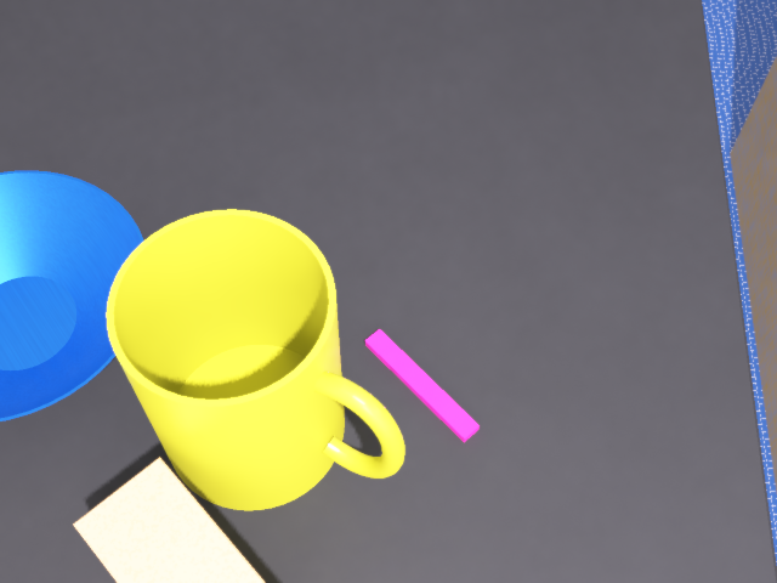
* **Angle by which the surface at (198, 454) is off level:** 90 deg
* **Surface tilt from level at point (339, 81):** 0 deg
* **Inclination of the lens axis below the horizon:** 59 deg
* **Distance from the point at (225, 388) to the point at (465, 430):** 12.6 cm
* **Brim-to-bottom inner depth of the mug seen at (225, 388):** 11.7 cm
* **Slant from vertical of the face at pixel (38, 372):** 55 deg
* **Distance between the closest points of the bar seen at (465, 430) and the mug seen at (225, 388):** 2.7 cm
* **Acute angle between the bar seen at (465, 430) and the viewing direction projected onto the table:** 43 deg
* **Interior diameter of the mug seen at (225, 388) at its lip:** 8.7 cm
